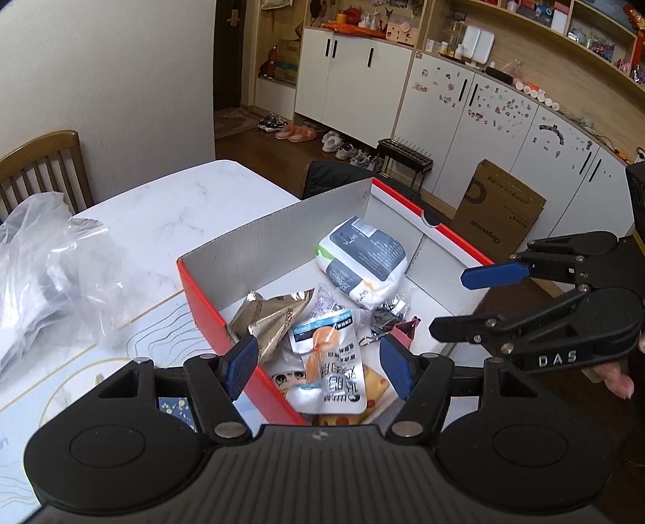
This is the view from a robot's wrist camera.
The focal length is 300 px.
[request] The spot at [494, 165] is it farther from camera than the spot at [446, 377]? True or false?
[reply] true
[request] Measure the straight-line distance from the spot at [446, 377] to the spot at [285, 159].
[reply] Best guess: 227.1 cm.
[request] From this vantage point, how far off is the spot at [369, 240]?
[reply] Estimated at 36.8 cm.
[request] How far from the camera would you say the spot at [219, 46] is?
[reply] Close to 216.4 cm.
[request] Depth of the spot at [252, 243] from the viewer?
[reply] I'd estimate 31.8 cm.
